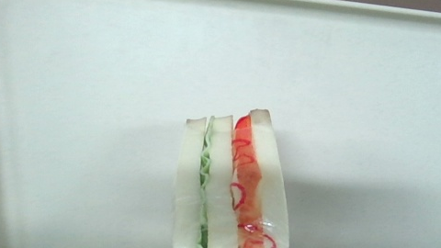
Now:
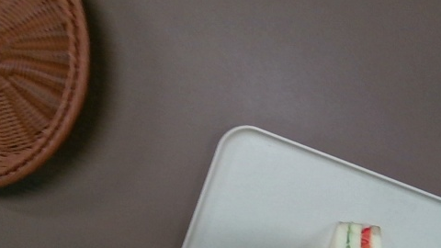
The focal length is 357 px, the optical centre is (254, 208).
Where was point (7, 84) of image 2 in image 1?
out of view
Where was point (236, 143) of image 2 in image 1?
[0, 7]
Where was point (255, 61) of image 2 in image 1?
out of view
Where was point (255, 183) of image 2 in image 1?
[64, 71]
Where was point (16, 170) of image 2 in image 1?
out of view
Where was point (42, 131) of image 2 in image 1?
out of view
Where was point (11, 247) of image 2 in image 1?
out of view
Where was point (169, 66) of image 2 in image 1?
out of view
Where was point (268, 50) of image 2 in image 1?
out of view
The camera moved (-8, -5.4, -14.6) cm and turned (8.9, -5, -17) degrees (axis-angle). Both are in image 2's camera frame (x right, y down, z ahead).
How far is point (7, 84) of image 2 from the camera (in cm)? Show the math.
In image 1: out of view, so can't triangulate
Depth by eye ≈ 40.1 cm
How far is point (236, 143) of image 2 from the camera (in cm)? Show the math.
In image 1: (0, 7)
Lens distortion: small
With the camera's turn undone = (0, 7) rotated by (-8.9, 5, 17) degrees = (114, 30)
Disparity in x = 114 - 236 = -122 px
Pixels from centre = 114 - 254 = -140 px
Depth = (focal length × move right - pixels from centre × move ahead) / disparity = (357 × (-8) - (-140) × (-14.6)) / (-122) = (-2856 - 2044) / (-122) = -4900 / (-122) = 40.2 cm
